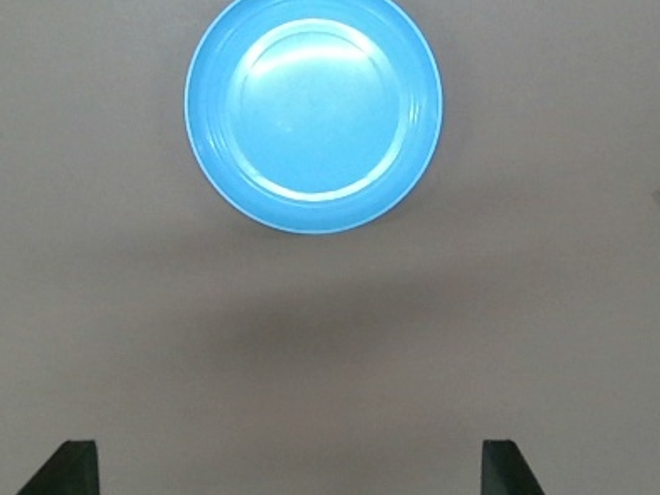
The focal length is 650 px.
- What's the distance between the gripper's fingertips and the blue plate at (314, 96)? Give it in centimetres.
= 38.1
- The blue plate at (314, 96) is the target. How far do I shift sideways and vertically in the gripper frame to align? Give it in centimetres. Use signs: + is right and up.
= [-0.4, 12.0]
